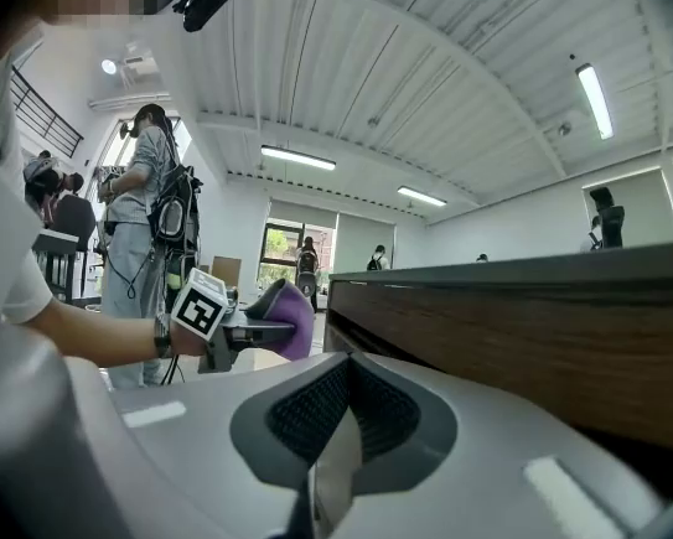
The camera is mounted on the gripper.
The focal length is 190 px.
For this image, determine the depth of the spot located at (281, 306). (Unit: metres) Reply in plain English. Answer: Relative to the camera, the spot located at (281, 306) sits at a depth of 0.31 m.
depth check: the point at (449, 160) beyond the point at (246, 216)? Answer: No.
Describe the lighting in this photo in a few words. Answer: Bright indoor lighting with some daylight.
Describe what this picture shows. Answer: A wide-angle view from a gripper shows a white room with several people, a dark wood table edge on the right, and an arm on the left beside a device with a black-and-white marker and something purple at its end.
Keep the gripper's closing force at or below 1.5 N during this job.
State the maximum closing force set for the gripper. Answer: The maximum closing force is 1.5 N.
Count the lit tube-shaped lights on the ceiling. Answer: There are three lit tube-shaped lights on the ceiling.
